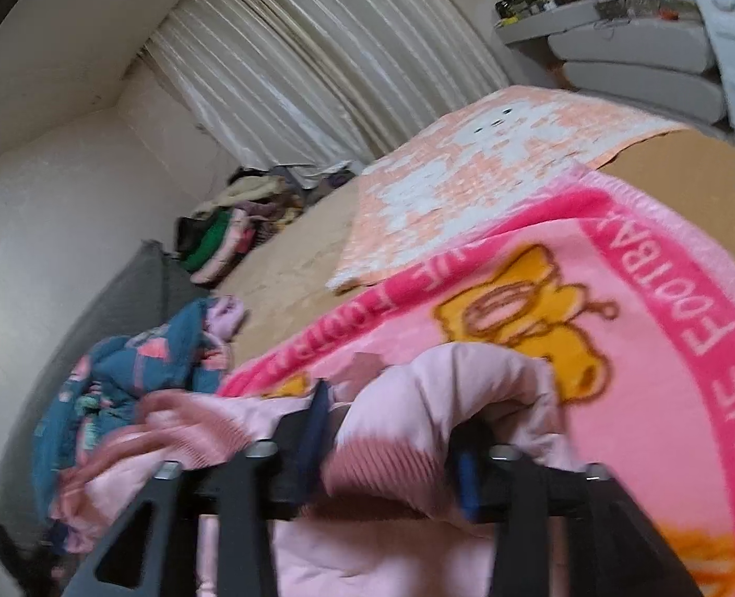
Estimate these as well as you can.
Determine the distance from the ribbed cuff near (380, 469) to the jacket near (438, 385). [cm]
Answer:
Just about 3.0 centimeters.
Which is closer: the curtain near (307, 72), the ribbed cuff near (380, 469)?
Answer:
Closer: the ribbed cuff
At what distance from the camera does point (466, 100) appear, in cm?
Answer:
That's 201.9 centimeters.
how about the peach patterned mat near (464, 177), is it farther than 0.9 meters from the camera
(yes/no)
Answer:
No.
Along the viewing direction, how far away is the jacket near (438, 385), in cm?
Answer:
That's 9.2 centimeters.
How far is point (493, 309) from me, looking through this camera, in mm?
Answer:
It's 343 millimeters away.
